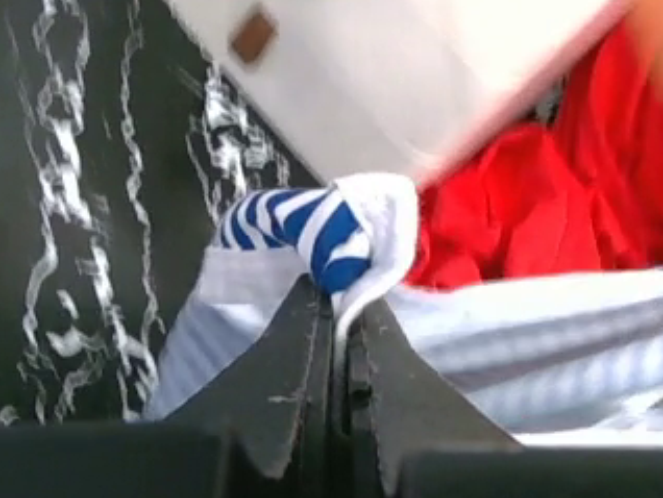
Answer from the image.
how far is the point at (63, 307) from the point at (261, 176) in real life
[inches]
5.9 in
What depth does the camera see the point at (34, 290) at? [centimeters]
41.3 cm
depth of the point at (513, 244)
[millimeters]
492 mm
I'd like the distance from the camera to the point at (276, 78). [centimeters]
50.4 cm
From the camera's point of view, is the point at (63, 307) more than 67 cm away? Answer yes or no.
no
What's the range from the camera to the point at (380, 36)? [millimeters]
435 mm
